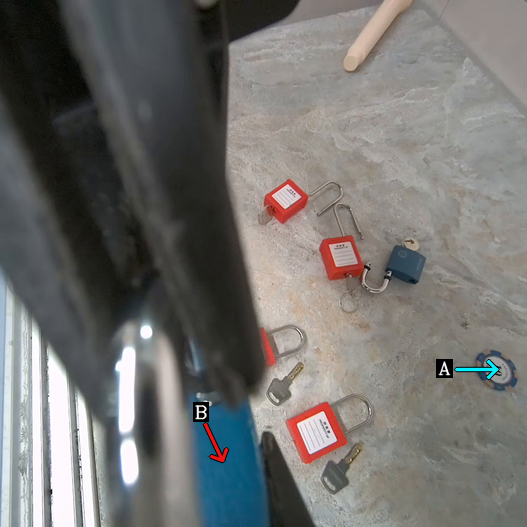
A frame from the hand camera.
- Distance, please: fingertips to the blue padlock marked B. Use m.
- Approximately 0.040 metres.
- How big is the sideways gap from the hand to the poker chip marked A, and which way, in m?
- Right: 0.302 metres.
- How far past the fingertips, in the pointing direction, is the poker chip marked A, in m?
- Approximately 0.183 metres.
